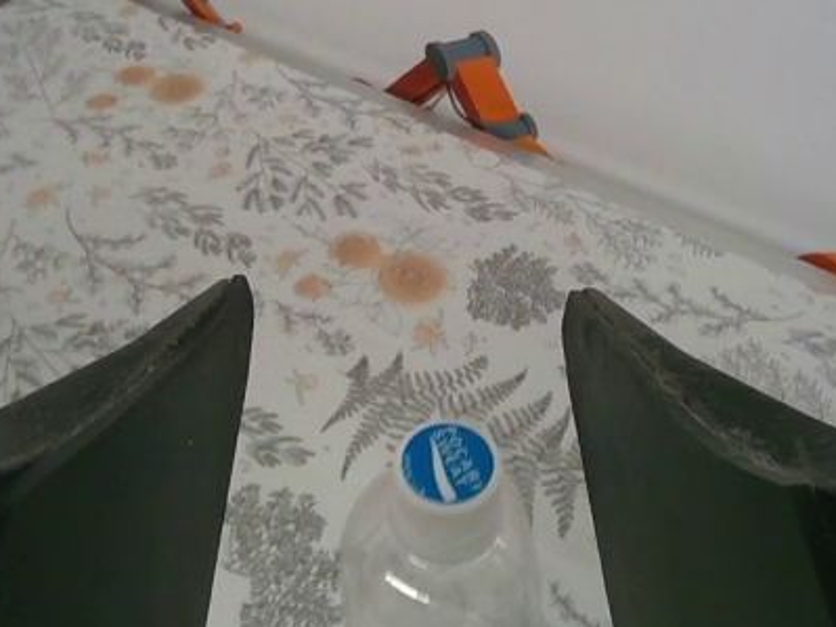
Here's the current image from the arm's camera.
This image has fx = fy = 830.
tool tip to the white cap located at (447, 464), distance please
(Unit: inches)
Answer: 3.3
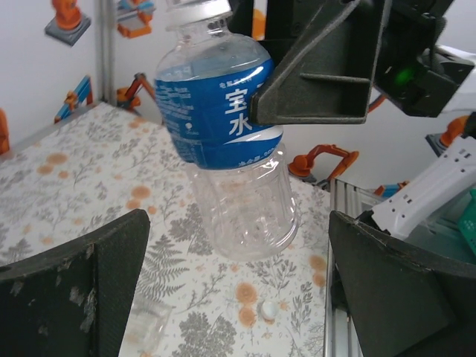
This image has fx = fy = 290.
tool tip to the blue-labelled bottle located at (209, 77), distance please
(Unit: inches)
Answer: 2.7
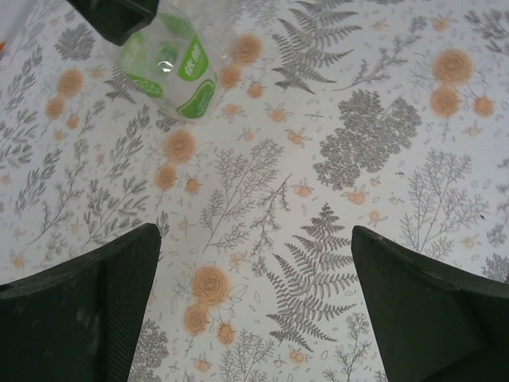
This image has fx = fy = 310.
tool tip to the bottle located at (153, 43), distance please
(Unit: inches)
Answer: 6.9
